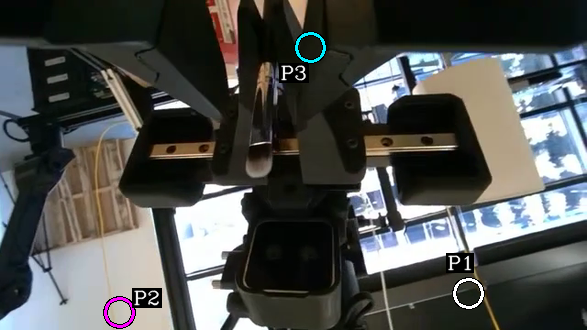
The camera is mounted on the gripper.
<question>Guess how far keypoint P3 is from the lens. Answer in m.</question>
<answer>around 0.07 metres</answer>
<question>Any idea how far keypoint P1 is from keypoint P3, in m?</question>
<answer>around 3.32 metres</answer>
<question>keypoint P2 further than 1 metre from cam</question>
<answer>yes</answer>
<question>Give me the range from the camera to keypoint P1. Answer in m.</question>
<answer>around 2.69 metres</answer>
